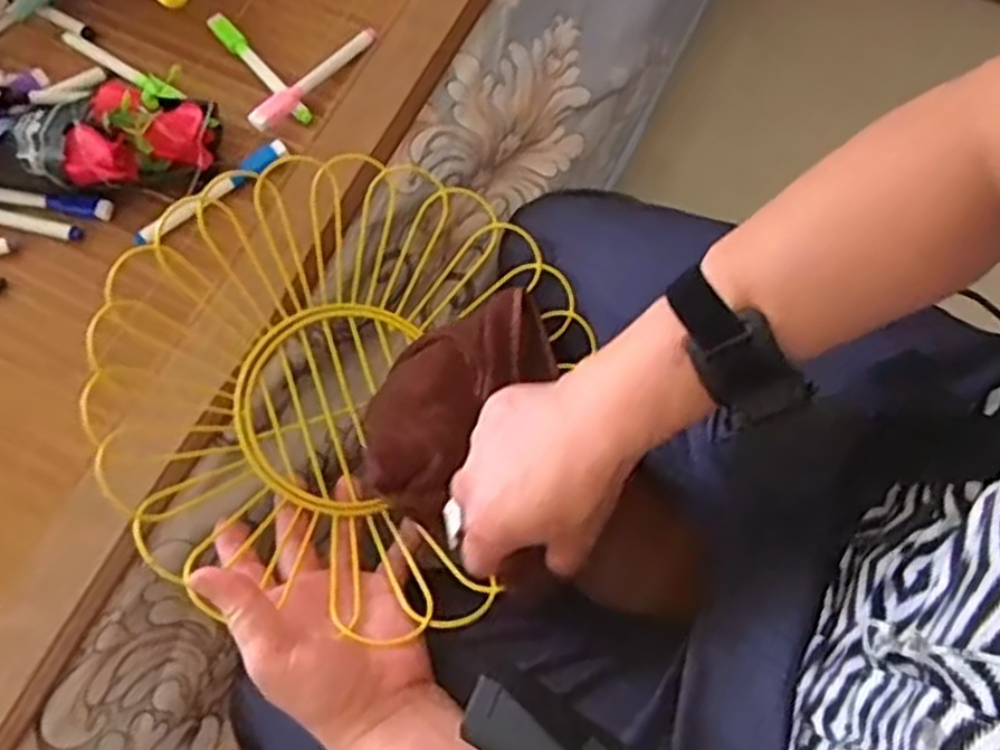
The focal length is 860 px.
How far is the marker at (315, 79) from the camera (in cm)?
59.5
